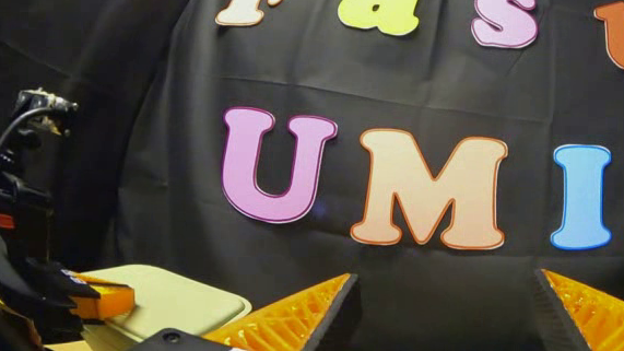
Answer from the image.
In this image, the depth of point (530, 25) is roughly 77.8 cm.
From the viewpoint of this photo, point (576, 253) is 66.8 cm away.
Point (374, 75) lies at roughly 84.4 cm from the camera.
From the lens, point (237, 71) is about 94.2 cm away.
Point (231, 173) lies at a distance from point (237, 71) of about 30.8 cm.
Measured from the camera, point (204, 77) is 96.7 cm away.
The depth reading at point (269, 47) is 93.6 cm.
